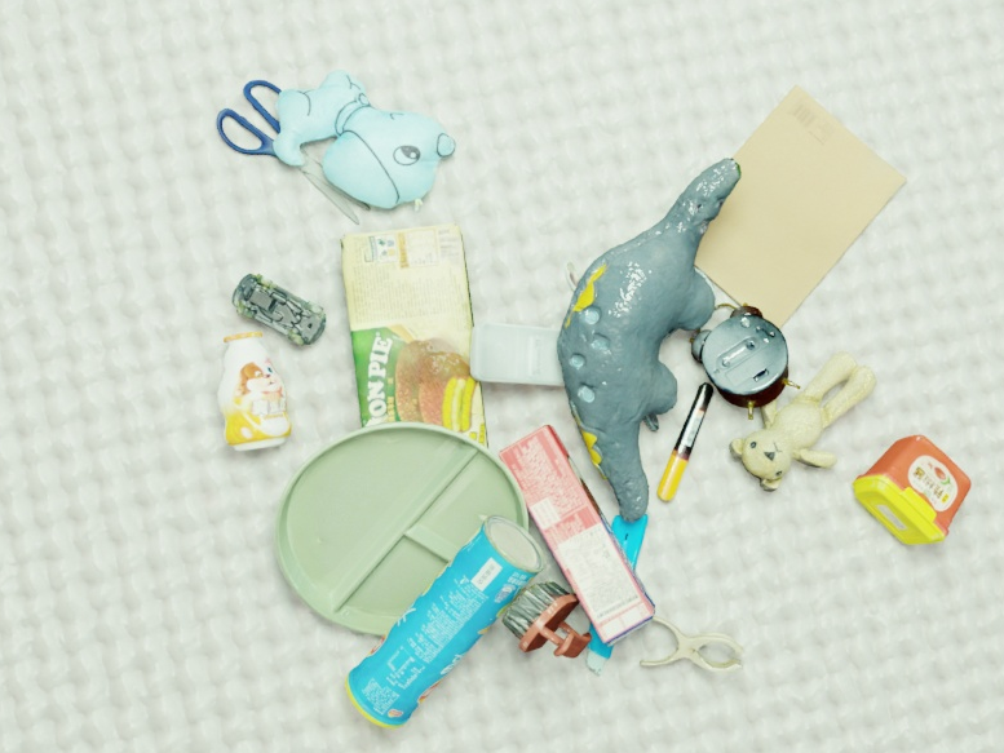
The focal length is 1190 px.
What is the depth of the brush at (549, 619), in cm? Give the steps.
Edge pixels: (512, 633), (589, 633)
Actual span across the view ≈ 7.1 cm
Span in pixels = 589 − 512 = 77 px
Distance from the camera = focal length × actual span ÷ span in pixels = 1190 × 7.1 ÷ 77 = 109.7 cm
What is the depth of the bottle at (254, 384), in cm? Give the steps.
Edge pixels: (239, 333), (261, 449)
Actual span across the view ≈ 11.0 cm
Span in pixels = √((261 − 239)² + (449 − 333)²) = 118 px
Distance from the camera = focal length × actual span ÷ span in pixels = 1190 × 11.0 ÷ 118 = 110.9 cm
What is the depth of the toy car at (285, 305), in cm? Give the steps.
Edge pixels: (235, 287), (321, 334)
Actual span across the view ≈ 9.3 cm
Span in pixels = √((321 − 235)² + (334 − 287)²) = 98 px
Distance from the camera = focal length × actual span ÷ span in pixels = 1190 × 9.3 ÷ 98 = 112.9 cm
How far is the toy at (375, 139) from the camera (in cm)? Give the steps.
Edge pixels: (278, 98), (434, 183)
Actual span across the view ≈ 17.0 cm
Span in pixels = √((434 − 278)² + (183 − 98)²) = 178 px
Distance from the camera = focal length × actual span ÷ span in pixels = 1190 × 17.0 ÷ 178 = 113.7 cm
